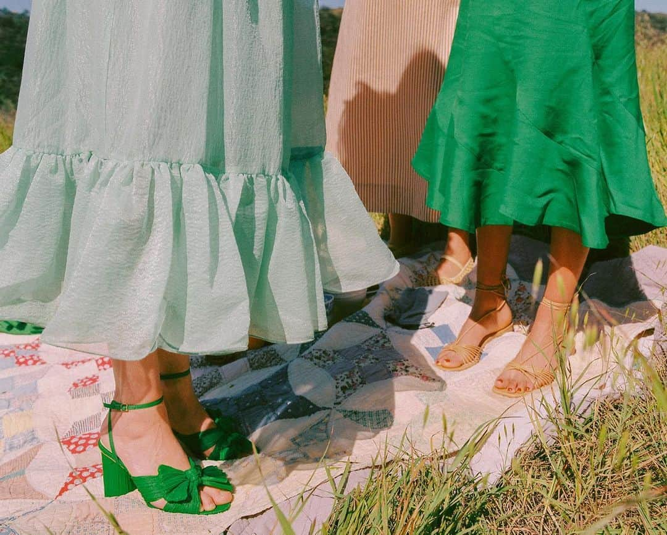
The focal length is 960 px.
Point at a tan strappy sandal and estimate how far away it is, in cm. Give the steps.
Location: (532, 371)
Edge pixels: (517, 397), (575, 295)
Span in the image = √((575 − 517)² + (397 − 295)²) = 117 px
Real span ≈ 20.2 cm
Distance = focal length × real span / span in the image = 960 × 20.2 / 117 = 165.7 cm
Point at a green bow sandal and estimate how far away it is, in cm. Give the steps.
Location: (164, 480)
Edge pixels: (97, 445), (228, 508)
Span in the image = √((228 − 97)² + (508 − 445)²) = 145 px
Real span ≈ 20.3 cm
Distance = focal length × real span / span in the image = 960 × 20.3 / 145 = 134.4 cm
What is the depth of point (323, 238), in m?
1.406
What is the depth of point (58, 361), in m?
1.872
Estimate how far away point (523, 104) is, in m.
1.634
